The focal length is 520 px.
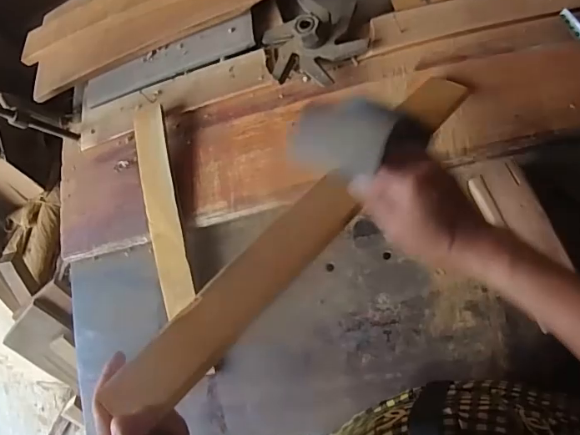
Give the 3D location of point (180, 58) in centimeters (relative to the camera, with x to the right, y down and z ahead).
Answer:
(-16.1, -23.0, 71.1)

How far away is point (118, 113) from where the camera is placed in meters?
0.739

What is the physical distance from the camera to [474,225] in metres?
0.389

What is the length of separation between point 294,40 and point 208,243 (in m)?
0.287

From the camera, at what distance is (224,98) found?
2.205 ft

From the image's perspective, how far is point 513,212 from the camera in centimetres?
48.6

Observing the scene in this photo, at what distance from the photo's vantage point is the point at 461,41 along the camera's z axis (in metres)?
0.576

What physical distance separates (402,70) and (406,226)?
266mm

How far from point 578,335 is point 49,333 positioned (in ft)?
3.397

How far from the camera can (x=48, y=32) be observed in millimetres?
803

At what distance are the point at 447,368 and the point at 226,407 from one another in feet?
0.904

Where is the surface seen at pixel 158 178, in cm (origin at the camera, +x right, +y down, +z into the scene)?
(-17.3, -5.1, 66.3)

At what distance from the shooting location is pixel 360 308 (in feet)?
1.883

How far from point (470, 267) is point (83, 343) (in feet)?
1.932

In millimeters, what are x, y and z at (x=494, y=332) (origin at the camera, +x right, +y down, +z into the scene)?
(216, 123, 510)

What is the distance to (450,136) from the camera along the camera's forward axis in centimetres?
55.6

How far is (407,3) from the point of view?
62.7 cm
